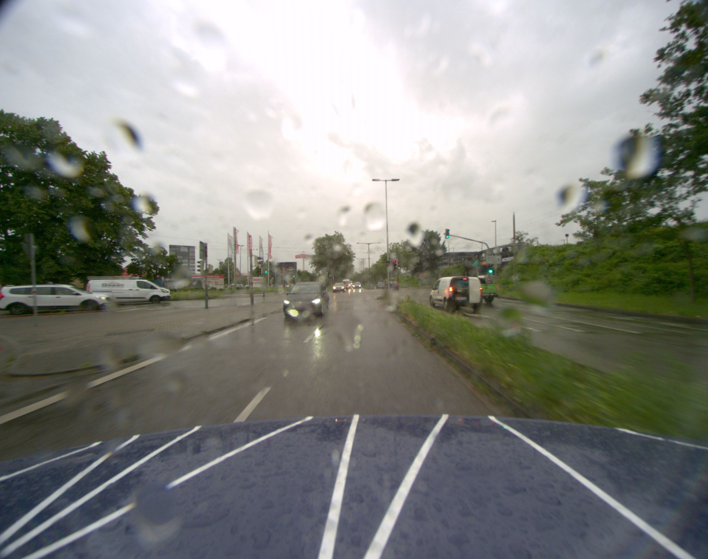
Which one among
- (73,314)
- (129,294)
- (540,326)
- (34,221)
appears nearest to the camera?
(540,326)

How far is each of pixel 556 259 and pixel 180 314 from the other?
130 ft

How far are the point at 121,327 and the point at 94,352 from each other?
501 centimetres

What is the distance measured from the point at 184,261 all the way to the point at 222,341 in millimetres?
51902

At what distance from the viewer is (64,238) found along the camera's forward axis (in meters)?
31.7

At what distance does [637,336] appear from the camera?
7.93 metres

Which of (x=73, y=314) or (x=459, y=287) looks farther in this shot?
(x=73, y=314)

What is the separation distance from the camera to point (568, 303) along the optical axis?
17.5m

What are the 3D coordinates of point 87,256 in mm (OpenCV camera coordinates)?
(-37623, -3230, 37510)

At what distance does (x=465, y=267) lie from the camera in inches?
2928

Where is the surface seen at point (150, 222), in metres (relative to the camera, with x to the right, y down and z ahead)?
(-34.49, -9.63, 45.10)

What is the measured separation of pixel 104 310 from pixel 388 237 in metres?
20.9

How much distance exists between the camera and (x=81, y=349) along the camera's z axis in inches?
283

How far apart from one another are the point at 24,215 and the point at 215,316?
34541 millimetres

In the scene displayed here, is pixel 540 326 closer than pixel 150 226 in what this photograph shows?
Yes

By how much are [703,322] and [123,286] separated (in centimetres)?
3210

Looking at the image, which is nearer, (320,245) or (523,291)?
(523,291)

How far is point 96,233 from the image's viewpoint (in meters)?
39.4

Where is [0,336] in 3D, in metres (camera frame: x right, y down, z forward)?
(-12.84, 2.05, 9.66)

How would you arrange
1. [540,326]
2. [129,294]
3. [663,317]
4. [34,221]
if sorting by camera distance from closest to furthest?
1. [540,326]
2. [663,317]
3. [129,294]
4. [34,221]

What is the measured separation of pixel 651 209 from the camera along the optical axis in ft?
42.7

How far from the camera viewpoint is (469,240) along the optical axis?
2524cm

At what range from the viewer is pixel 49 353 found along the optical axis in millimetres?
6932
